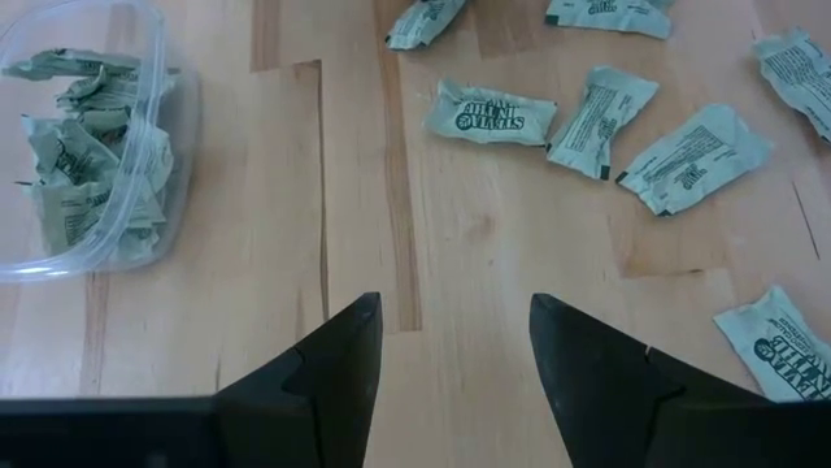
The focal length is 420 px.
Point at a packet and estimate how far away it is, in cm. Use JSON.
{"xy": [477, 115], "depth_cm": 20.5}
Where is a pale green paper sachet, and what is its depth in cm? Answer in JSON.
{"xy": [618, 92], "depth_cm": 19.7}
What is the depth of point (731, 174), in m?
0.179
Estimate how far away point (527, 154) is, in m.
0.201
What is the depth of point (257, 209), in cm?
21.7
